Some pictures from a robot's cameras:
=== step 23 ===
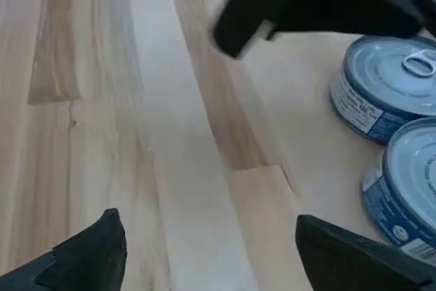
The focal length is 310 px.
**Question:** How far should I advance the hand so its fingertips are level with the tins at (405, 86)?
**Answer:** 10.8 centimetres more.

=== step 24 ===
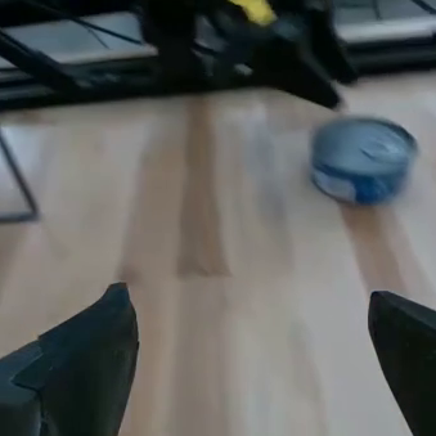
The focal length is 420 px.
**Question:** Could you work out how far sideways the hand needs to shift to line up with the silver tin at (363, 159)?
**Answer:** My estimate is 10.4 centimetres right.

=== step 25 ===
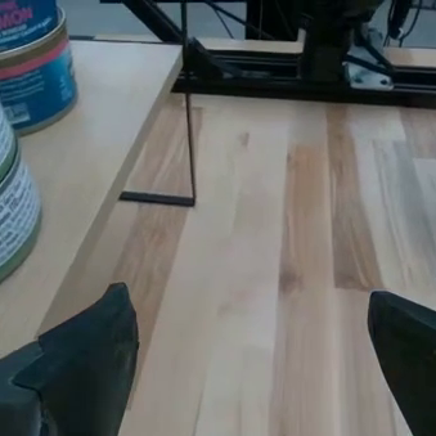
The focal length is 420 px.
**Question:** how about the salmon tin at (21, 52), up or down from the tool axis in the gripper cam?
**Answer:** Shift up, then it points at the salmon tin at (21, 52).

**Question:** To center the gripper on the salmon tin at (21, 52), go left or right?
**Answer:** The salmon tin at (21, 52)? left.

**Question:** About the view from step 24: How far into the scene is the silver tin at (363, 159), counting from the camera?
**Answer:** About 33.7 centimetres.

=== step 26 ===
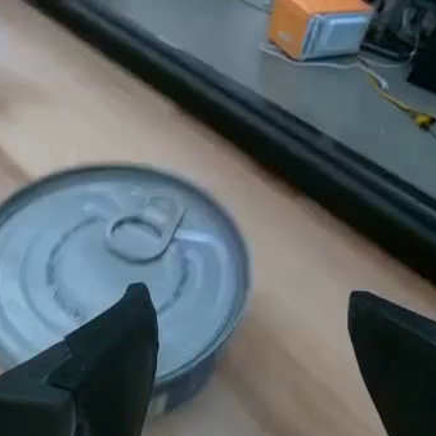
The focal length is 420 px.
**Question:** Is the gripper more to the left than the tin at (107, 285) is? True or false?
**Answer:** False

